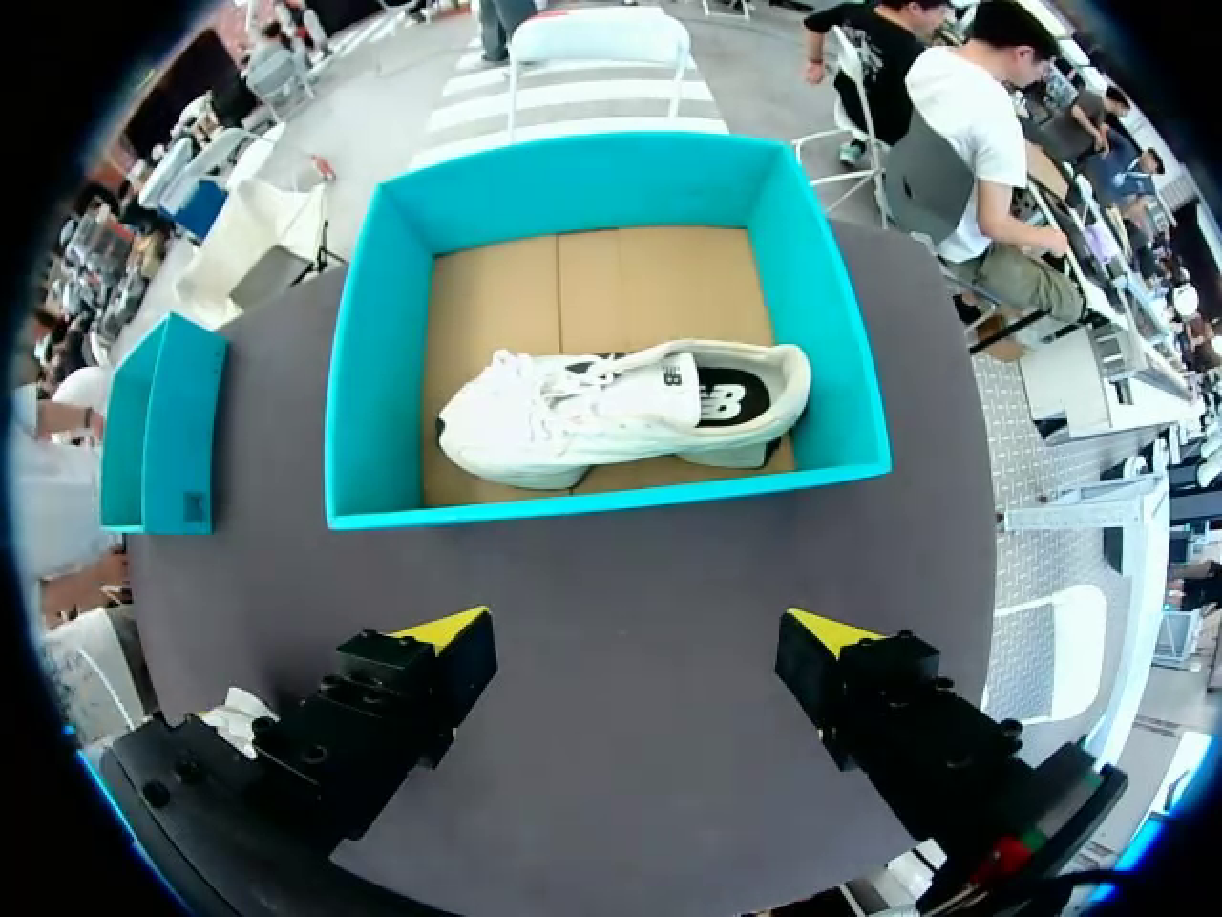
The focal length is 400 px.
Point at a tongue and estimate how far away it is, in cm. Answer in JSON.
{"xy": [663, 390], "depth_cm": 25.8}
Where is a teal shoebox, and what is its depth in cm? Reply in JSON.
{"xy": [604, 180], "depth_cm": 30.0}
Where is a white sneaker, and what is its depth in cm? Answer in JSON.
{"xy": [531, 421], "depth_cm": 27.1}
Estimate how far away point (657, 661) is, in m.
0.340
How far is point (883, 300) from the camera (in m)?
0.393
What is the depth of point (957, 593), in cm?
35.8
